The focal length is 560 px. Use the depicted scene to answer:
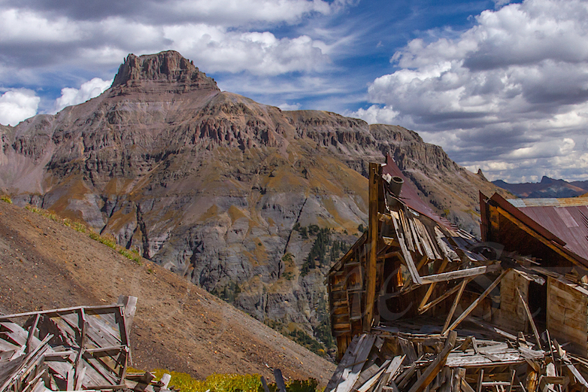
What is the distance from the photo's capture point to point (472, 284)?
1458 centimetres

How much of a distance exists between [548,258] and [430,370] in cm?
503

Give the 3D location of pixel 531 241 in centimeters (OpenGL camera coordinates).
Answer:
(658, -124, -1459)

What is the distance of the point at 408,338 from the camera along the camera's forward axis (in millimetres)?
12985

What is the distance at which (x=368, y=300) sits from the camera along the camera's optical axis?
15720 mm

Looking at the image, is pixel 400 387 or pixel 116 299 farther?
pixel 116 299

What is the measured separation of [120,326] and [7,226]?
18696 mm

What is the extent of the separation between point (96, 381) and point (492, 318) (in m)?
9.80

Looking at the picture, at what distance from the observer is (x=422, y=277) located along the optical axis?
13528mm

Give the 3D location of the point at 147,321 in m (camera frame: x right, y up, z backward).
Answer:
(-6.58, -5.87, -26.79)

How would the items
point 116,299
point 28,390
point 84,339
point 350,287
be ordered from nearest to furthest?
1. point 28,390
2. point 84,339
3. point 350,287
4. point 116,299

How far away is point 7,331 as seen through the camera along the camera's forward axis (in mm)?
14077

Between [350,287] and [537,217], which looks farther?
[350,287]

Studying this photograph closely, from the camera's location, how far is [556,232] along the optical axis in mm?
14046

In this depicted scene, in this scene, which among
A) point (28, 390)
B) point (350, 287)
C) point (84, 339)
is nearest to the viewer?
point (28, 390)

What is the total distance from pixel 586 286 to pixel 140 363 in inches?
662

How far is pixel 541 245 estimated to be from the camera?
47.1 feet

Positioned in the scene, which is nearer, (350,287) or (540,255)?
(540,255)

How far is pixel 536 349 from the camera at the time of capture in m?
12.2

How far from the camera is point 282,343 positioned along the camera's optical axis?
30937 millimetres

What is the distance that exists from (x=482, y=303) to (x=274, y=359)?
49.0 ft

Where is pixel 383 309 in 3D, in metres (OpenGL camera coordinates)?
(2.63, -3.33, -15.91)

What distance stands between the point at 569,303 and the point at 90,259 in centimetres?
2585
